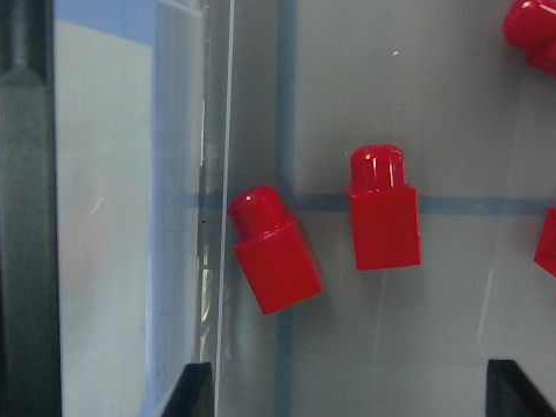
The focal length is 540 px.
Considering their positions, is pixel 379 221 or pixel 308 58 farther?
pixel 308 58

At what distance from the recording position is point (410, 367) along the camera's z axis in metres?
0.302

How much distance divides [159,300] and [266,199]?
0.295ft

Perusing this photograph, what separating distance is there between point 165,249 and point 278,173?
7.3 centimetres

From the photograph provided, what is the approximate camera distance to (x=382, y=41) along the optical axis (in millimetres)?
269

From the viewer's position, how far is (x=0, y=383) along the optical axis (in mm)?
125

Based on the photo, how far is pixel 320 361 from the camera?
11.96 inches

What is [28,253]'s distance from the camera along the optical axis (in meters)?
0.122

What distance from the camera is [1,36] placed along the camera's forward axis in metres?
0.112

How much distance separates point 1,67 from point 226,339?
218 mm

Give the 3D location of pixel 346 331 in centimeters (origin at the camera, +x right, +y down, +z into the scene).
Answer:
(3.8, 6.8, 30.0)

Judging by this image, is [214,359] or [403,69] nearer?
[403,69]

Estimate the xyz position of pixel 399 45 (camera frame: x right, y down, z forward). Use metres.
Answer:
(0.062, -0.083, 0.269)

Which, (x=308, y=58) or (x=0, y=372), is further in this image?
(x=308, y=58)

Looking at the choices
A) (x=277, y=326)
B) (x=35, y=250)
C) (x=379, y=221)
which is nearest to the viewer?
(x=35, y=250)

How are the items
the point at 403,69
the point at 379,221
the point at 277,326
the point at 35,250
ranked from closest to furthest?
the point at 35,250
the point at 379,221
the point at 403,69
the point at 277,326

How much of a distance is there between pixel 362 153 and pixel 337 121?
0.030 metres

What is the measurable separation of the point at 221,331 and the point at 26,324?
18.5 centimetres

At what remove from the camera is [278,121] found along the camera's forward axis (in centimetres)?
28.0

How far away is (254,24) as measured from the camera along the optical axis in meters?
0.271

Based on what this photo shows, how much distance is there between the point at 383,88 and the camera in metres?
0.274

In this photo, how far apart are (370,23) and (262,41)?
0.182 ft

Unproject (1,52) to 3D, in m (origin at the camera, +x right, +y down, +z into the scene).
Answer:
(-0.057, -0.032, 0.113)
